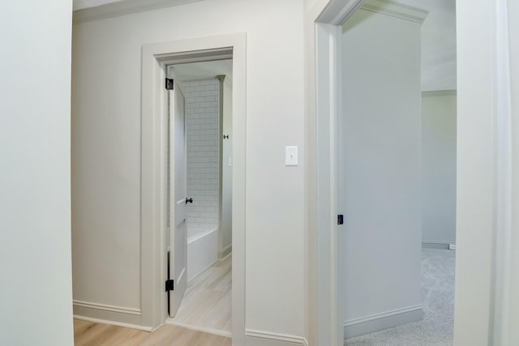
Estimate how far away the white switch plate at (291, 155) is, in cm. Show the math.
Edges: (291, 145), (291, 165)
True span ≈ 14.1 cm
Apparent span = 165 − 145 = 20 px
Focal length ≈ 260 px
Distance from the camera = focal length × true span / apparent span = 260 × 14.1 / 20 = 183.3 cm
